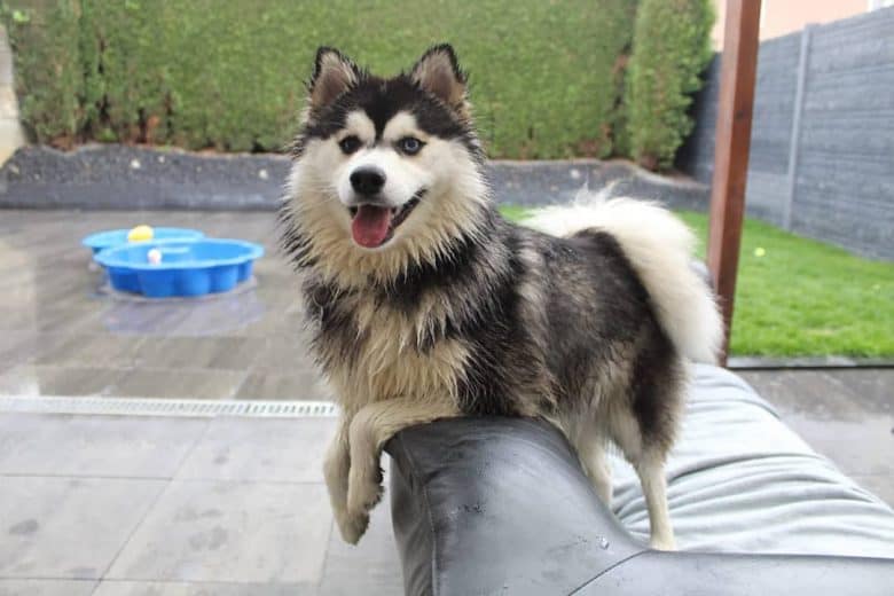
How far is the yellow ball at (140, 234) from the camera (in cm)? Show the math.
Endpoints: (127, 234), (154, 232)
Actual size ≈ 21.6 cm
Size in the image = √((154 − 127)² + (234 − 232)²) = 27 px
Focal length ≈ 720 px
Depth = focal length × actual size ÷ size in the image = 720 × 21.6 ÷ 27 = 576.0 cm
